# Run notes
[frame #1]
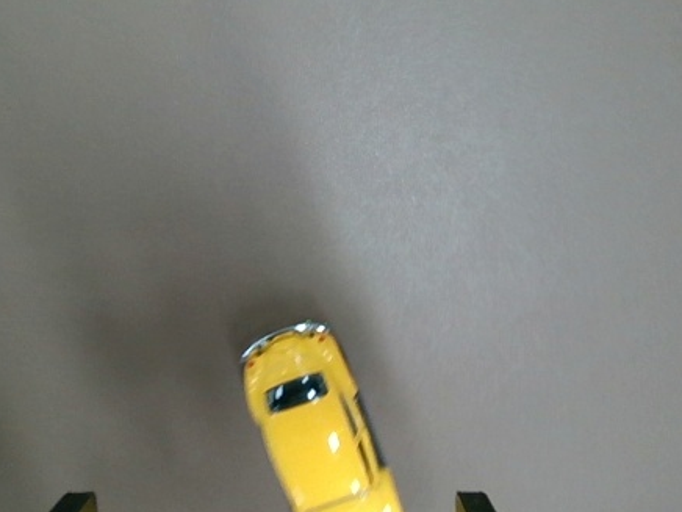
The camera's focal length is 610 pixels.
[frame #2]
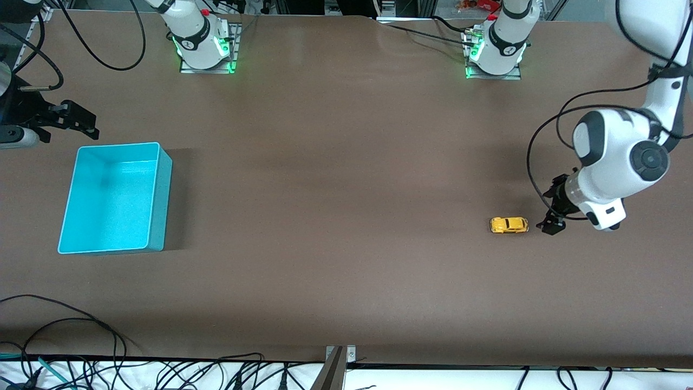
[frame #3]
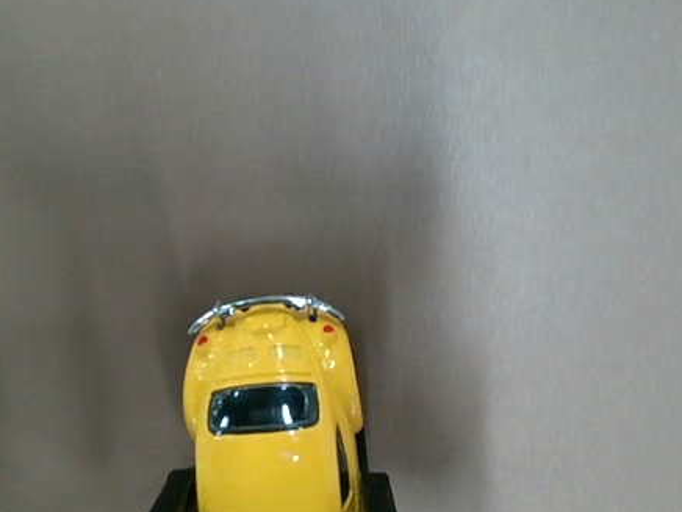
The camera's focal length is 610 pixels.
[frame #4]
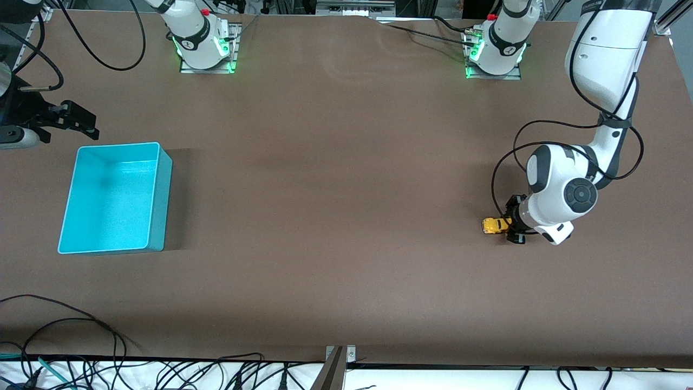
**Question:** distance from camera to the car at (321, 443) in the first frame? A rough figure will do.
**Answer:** 24 centimetres

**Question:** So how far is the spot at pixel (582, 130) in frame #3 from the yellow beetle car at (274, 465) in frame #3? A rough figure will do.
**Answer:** 11 centimetres

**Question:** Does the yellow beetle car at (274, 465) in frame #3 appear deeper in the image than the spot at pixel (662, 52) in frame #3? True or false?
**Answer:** False

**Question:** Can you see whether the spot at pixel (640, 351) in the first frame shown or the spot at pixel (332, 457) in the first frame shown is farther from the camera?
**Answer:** The spot at pixel (640, 351) in the first frame shown

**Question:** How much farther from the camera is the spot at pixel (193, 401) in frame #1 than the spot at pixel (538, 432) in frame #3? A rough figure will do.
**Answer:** 11 centimetres

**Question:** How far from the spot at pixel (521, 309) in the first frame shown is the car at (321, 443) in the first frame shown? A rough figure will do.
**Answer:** 11 centimetres

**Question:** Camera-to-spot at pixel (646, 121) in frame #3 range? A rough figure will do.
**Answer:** 16 centimetres

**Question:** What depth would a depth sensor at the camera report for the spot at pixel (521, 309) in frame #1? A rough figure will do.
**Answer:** 28 centimetres

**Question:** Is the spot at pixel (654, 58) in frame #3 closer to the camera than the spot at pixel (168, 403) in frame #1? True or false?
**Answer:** True

